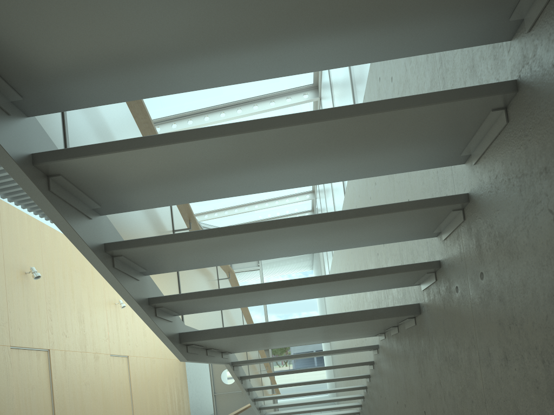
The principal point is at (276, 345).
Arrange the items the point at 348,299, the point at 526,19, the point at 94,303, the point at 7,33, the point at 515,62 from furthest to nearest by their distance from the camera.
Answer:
1. the point at 94,303
2. the point at 348,299
3. the point at 515,62
4. the point at 526,19
5. the point at 7,33

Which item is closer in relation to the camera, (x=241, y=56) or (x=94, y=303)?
(x=241, y=56)

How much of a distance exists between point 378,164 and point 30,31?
1.18 m

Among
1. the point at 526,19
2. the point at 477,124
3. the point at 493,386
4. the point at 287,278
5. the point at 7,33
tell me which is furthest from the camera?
the point at 287,278

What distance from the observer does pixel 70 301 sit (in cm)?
798

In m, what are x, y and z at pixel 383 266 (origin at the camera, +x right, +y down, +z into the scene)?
(0.89, -0.66, 3.85)

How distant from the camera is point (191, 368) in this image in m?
14.9

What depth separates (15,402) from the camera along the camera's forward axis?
6230 millimetres

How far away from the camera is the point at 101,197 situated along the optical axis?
5.80 ft

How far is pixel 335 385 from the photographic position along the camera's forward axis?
47.4 feet

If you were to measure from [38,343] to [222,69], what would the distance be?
21.4 ft

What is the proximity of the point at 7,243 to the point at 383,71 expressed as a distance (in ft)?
18.5

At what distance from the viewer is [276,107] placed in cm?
810

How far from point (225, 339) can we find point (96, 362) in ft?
21.2

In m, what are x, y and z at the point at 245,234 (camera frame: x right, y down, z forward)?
(-0.13, -0.46, 1.92)

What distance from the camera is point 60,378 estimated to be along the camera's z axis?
736cm

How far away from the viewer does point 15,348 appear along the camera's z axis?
637 cm

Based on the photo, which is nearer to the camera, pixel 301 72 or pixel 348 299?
pixel 301 72

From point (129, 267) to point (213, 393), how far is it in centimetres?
1280

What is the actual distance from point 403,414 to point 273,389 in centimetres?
1103

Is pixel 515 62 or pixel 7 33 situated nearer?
pixel 7 33

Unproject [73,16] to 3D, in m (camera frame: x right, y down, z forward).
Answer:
(-0.49, -0.79, 1.10)

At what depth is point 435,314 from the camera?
2.51 metres
